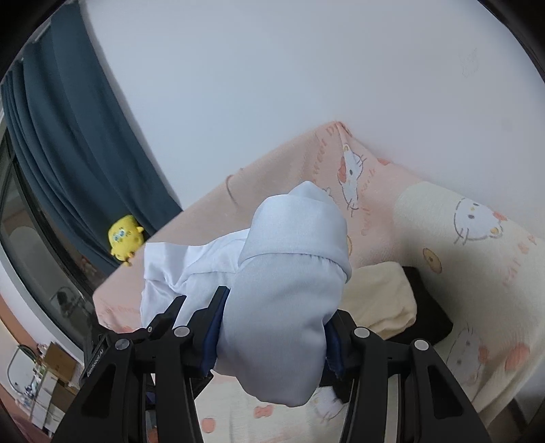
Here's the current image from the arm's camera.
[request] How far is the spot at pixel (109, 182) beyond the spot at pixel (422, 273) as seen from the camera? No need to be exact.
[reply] roughly 8 inches
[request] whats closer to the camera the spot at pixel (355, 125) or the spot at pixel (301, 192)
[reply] the spot at pixel (301, 192)
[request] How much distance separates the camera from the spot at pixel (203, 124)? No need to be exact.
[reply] roughly 22 inches
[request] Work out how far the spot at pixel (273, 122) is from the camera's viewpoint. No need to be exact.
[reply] roughly 22 inches
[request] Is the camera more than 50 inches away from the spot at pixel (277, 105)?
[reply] no
